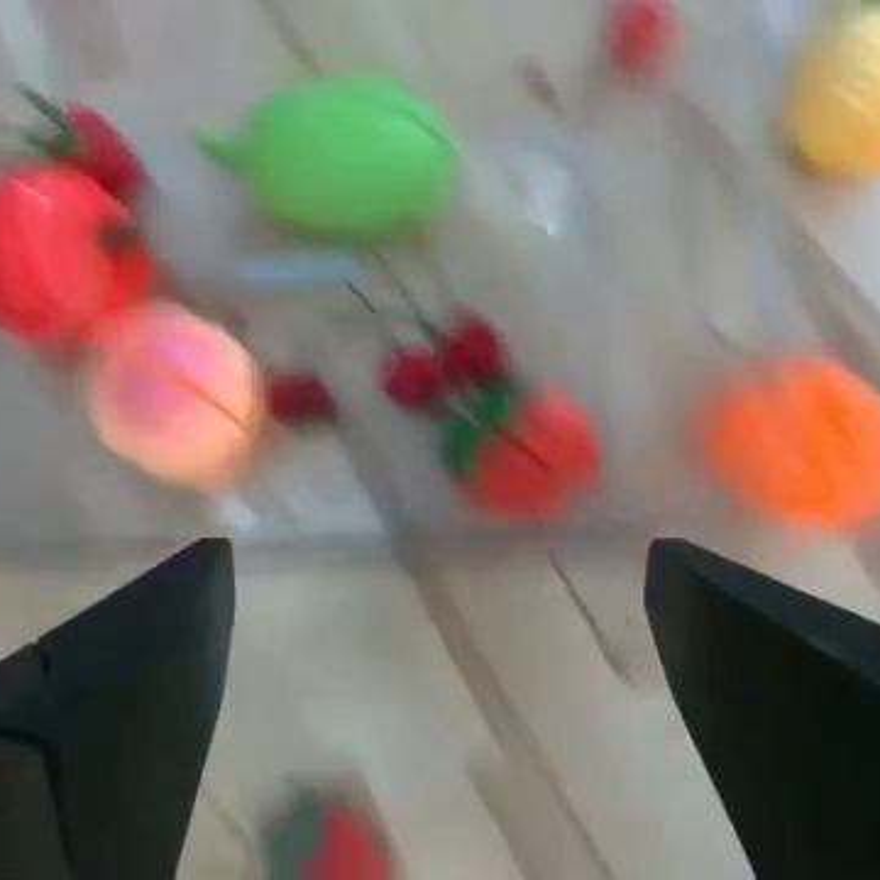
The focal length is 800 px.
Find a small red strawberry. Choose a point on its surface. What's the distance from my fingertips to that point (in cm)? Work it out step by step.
Where the fingertips would meet: pixel (468, 576), depth ≈ 10.9 cm
Small red strawberry: pixel (409, 367), depth ≈ 25.5 cm
Forward = object depth - fingertip depth = 25.5 - 10.9 = 14.6 cm
Right of the fingertips ≈ -0.5 cm
Down from the fingertips ≈ -4.2 cm
Straight-line distance = sqrt(forward^2 + right^2 + down^2) = sqrt(14.6^2 + (-0.5)^2 + (-4.2)^2) = 15.2 cm
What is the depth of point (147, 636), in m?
0.075
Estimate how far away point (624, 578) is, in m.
0.263
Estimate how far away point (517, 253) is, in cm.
28.5
